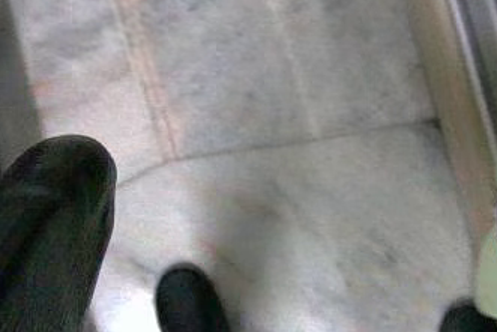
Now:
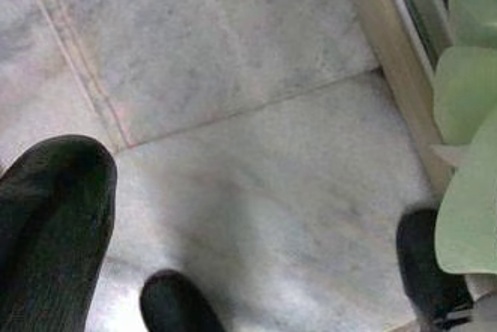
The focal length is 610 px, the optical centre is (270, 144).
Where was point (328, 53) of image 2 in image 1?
[386, 96]
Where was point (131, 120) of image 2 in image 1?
[183, 133]
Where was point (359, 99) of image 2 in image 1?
[411, 147]
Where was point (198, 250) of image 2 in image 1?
[228, 271]
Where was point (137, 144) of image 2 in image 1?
[186, 158]
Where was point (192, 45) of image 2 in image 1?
[255, 69]
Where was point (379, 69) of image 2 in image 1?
[436, 120]
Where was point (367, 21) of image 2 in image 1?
[430, 71]
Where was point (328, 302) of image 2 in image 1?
out of view
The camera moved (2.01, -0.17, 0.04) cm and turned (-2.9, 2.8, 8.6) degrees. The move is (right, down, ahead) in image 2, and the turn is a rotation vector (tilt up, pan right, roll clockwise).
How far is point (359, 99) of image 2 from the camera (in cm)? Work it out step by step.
Match in image 1: (411, 147)
Lens distortion: small
Without the rotation = (411, 147) rotated by (2.9, -2.8, -8.6) degrees = (377, 98)
Shift in x = 377 − 359 = 18 px
Pixels from centre = 377 − 270 = 107 px
Depth = (focal length × move right − pixels from centre × move ahead) / shift = (610 × 2.01 − 107 × 0.04) / 18 = (1226.1 − 4.28) / 18 = 1221.82 / 18 = 67.9 cm
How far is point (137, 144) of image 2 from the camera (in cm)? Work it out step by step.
Match in image 1: (186, 158)
Lens distortion: small
Without the rotation = (186, 158) rotated by (2.9, -2.8, -8.6) degrees = (156, 142)
Shift in x = 156 − 137 = 19 px
Pixels from centre = 156 − 270 = -114 px
Depth = (focal length × move right − pixels from centre × move ahead) / shift = (610 × 2.01 − (-114) × 0.04) / 19 = (1226.1 − (-4.56)) / 19 = 1230.66 / 19 = 64.8 cm
